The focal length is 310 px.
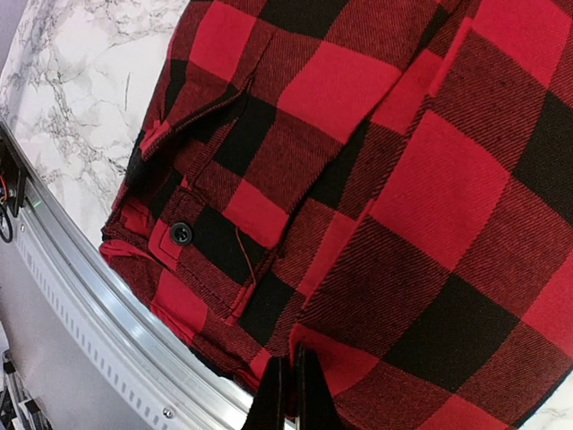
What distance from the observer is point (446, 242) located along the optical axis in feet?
0.286

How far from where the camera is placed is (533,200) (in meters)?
0.077

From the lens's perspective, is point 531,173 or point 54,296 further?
point 54,296

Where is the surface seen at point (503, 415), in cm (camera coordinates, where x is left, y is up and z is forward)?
(-9.0, -8.1, 8.2)

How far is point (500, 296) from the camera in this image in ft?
0.272

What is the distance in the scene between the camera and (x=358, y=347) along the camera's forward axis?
0.325ft

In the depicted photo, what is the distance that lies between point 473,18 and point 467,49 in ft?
0.045

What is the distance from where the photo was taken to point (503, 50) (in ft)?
0.241

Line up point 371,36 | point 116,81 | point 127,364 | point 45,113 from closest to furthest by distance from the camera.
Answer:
point 371,36 < point 116,81 < point 127,364 < point 45,113

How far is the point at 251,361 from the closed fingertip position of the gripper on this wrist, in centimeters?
6.3

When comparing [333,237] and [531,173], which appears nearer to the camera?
[531,173]

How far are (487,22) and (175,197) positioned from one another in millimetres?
154

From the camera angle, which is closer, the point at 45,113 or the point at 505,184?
the point at 505,184

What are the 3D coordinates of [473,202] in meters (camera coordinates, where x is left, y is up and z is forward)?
(-0.060, 0.003, 0.083)

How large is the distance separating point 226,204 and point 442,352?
0.112 m

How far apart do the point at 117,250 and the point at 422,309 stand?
0.169 metres

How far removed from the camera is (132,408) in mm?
225

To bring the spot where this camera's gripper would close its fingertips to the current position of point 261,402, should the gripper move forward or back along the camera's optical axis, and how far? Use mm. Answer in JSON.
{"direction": "back", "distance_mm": 29}

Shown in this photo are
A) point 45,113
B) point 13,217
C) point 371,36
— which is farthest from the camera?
point 13,217

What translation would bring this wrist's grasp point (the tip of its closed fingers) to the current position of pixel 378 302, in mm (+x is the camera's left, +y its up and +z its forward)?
(-31, 23, 1)

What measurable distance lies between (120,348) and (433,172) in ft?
0.836

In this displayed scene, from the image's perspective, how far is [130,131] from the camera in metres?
0.186

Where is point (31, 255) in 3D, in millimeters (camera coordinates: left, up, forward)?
(294, -51, 283)

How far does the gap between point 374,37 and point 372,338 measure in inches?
4.53

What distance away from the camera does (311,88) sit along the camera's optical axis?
12.1cm

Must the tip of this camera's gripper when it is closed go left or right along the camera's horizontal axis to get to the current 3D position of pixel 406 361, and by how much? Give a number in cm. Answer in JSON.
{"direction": "right", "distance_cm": 4.4}

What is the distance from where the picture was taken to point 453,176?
8.4 centimetres
